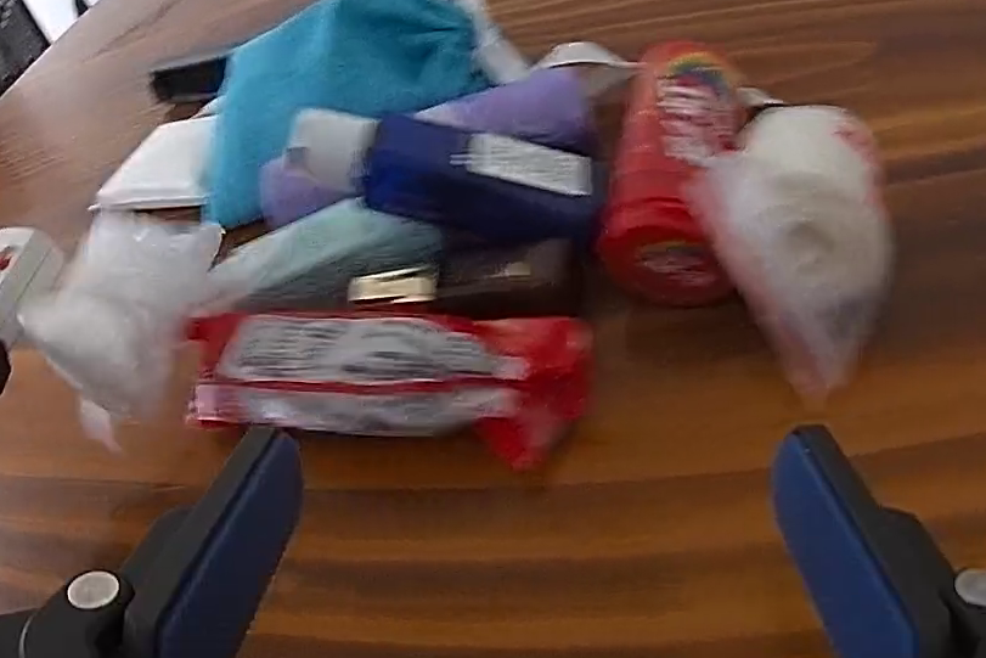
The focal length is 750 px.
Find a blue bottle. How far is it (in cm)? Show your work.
Pixel: (505, 190)
Edges: (467, 231), (492, 134)
Span in the image = sqrt((492 - 467)**2 + (231 - 134)**2) = 100 px
Physical span ~ 2.7 cm
Distance from the camera = focal length * physical span / span in the image = 750 * 2.7 / 100 = 20.3 cm
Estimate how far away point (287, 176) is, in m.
0.234
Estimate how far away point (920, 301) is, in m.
0.169
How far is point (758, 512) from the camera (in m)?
0.142
